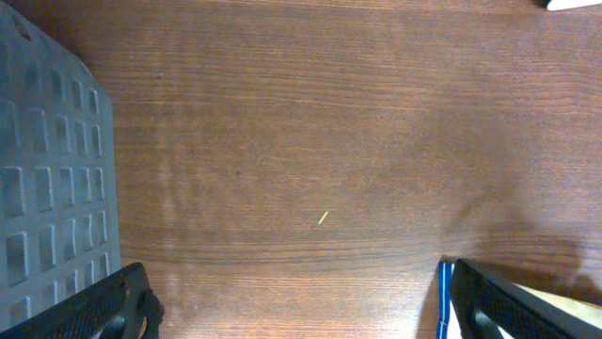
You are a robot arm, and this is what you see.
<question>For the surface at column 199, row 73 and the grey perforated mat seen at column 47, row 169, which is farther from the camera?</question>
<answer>The surface at column 199, row 73</answer>
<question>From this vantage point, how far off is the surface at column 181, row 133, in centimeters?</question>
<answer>About 31.5 cm</answer>
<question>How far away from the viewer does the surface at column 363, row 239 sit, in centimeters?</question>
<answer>About 31.9 cm</answer>
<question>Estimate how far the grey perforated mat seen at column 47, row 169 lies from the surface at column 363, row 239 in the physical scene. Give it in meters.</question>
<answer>About 0.274 m</answer>
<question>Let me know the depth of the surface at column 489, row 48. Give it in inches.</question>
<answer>About 12.8 in</answer>
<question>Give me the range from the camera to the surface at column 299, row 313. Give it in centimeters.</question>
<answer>About 31.7 cm</answer>
